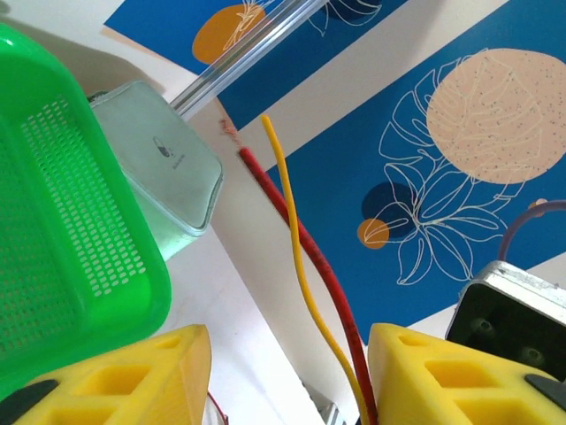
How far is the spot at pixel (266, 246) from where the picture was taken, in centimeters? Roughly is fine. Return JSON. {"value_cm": 76}
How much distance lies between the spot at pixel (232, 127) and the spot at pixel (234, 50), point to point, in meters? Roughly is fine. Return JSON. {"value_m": 0.16}
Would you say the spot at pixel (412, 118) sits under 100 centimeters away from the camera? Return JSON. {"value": true}
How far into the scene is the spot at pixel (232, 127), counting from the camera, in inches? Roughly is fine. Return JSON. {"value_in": 30}
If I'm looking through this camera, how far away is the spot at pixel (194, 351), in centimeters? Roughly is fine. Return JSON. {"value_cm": 8}
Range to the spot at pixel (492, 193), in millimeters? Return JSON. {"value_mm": 619}
